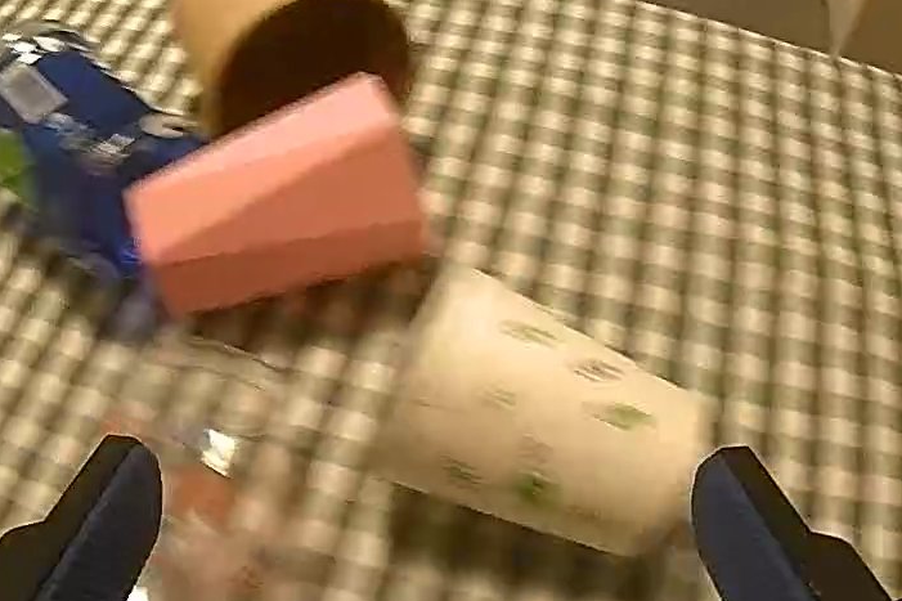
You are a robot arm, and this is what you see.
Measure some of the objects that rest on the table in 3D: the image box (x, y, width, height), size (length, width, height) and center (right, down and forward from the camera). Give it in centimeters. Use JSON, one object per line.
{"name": "white paper roll", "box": [374, 265, 340, 290], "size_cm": [8.2, 5.2, 6.6], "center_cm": [2.7, 4.3, 22.3]}
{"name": "pink box", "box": [125, 73, 303, 242], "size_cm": [9.5, 4.9, 6.2], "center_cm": [-6.1, -2.8, 27.0]}

